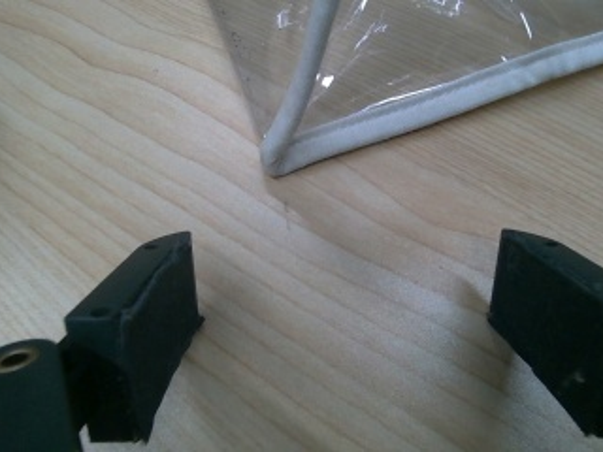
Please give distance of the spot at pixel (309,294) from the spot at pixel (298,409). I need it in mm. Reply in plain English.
Going straight from the spot at pixel (309,294) to the spot at pixel (298,409) covers 28 millimetres.
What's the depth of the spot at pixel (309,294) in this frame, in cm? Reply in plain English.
The spot at pixel (309,294) is at a depth of 10.9 centimetres.
